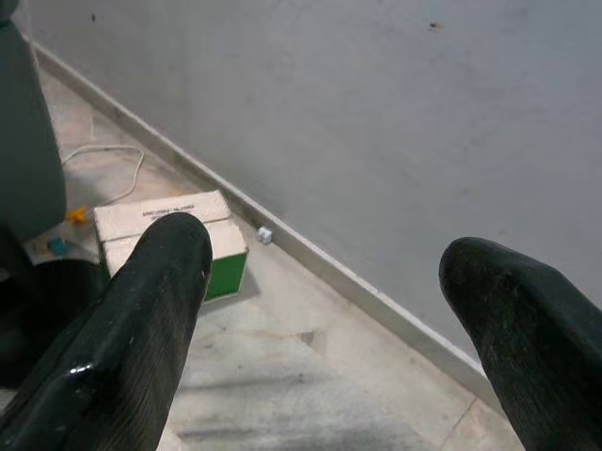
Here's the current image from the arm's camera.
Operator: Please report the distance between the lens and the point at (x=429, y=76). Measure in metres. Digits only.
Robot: 0.598
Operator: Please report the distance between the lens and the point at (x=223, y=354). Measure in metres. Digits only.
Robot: 0.853
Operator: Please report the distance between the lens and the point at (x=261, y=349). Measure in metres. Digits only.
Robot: 0.874
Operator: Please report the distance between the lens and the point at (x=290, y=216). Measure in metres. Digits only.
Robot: 0.983
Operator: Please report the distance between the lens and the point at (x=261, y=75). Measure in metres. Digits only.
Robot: 0.806
